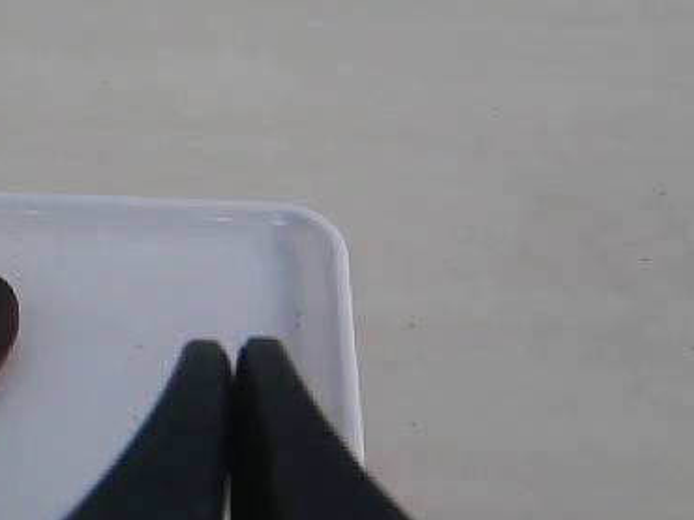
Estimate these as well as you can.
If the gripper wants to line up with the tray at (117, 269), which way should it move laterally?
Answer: left
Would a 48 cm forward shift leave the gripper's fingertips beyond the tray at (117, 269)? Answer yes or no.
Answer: yes
